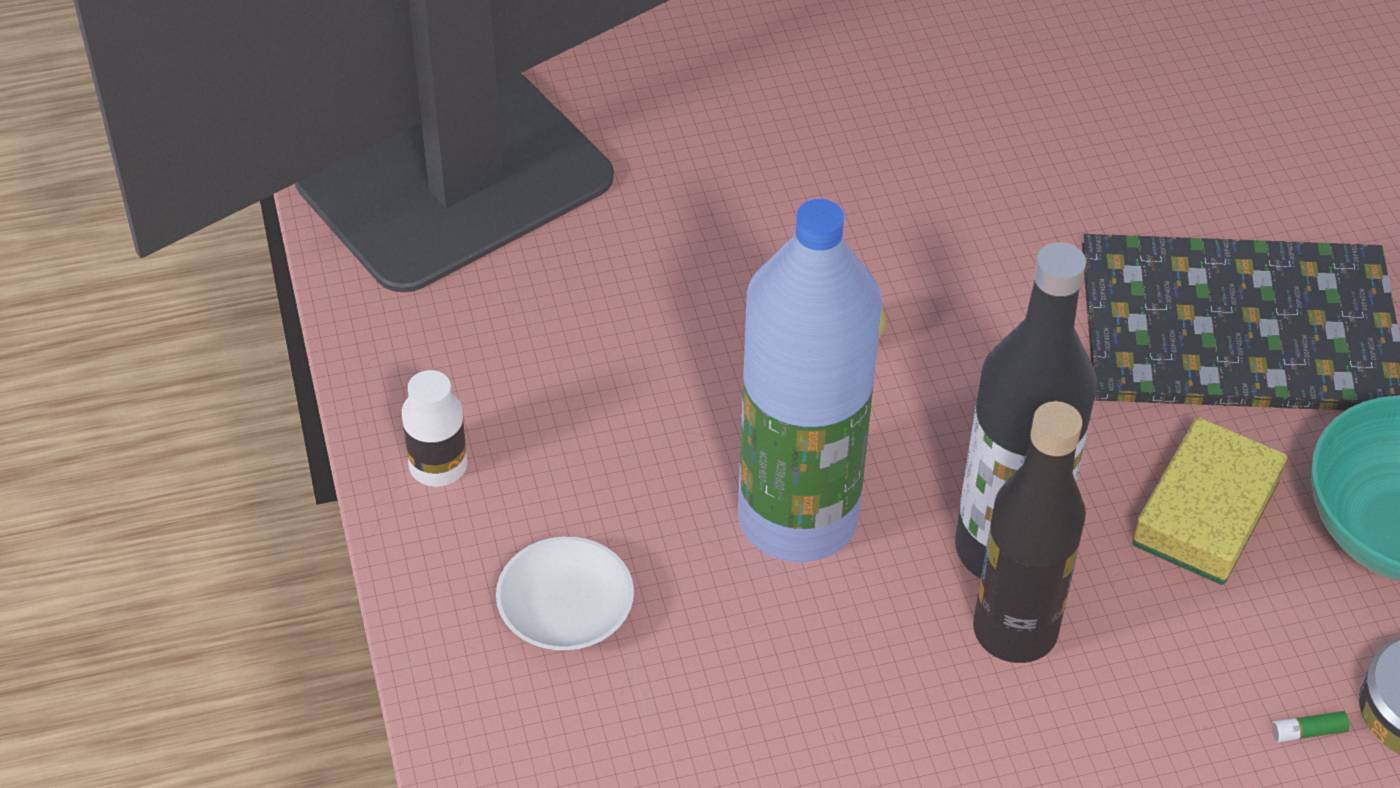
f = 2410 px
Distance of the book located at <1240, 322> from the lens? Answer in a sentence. The book located at <1240, 322> sits about 1.85 m away.
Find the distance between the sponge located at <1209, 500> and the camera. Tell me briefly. Approximately 1.72 m.
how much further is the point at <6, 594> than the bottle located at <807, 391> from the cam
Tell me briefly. 0.89 m farther.
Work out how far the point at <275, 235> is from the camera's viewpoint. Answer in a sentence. That's 2.22 m.
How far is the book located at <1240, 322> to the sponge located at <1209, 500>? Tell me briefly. Somewhere around 0.19 m.
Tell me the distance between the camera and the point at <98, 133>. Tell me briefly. About 2.88 m from the camera.
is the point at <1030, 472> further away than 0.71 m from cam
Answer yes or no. Yes
